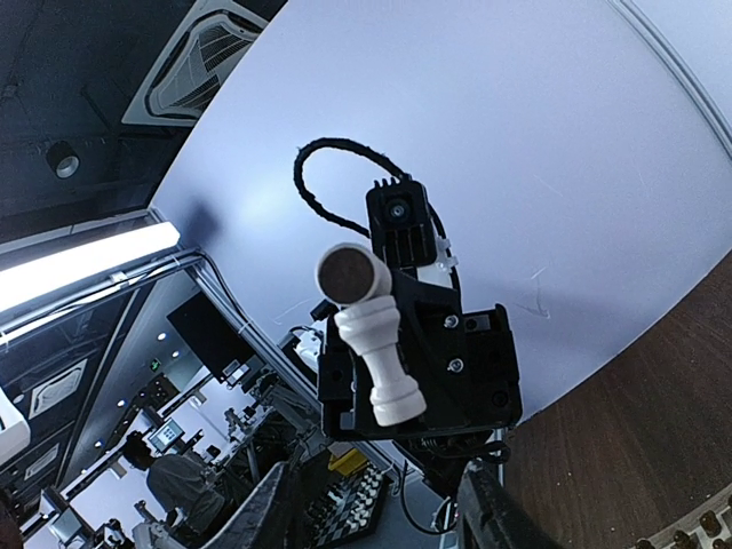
Can you tell how much farther the camera is from the spot at x=45, y=403 than from the spot at x=89, y=499 in m? Answer: 1.04
Is the spot at x=90, y=404 or the spot at x=677, y=215 the nearer one? Answer: spot at x=677, y=215
i need the depth for the spot at x=64, y=378
Answer in m. Answer: 3.27
Depth comparison between the spot at x=44, y=340 and the spot at x=81, y=189: which is farther? Answer: spot at x=44, y=340
